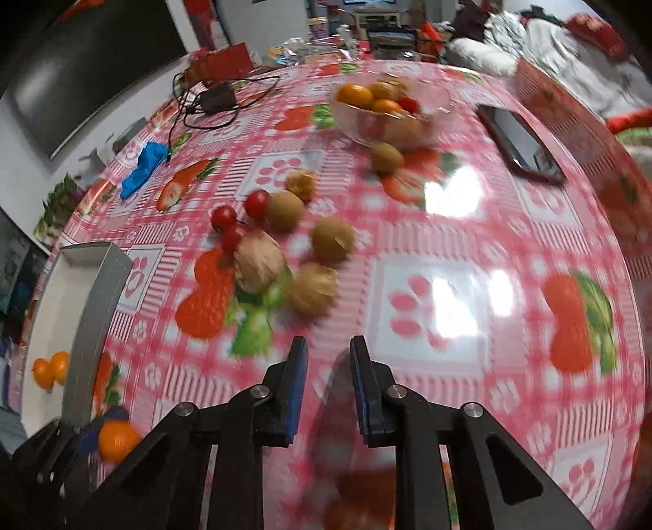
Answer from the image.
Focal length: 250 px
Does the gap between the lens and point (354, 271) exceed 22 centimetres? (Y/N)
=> N
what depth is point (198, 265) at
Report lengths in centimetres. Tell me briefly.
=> About 17.7 centimetres.
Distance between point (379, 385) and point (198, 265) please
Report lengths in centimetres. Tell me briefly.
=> Roughly 16.0 centimetres in a straight line.
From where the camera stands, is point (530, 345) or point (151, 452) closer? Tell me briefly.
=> Closer: point (151, 452)
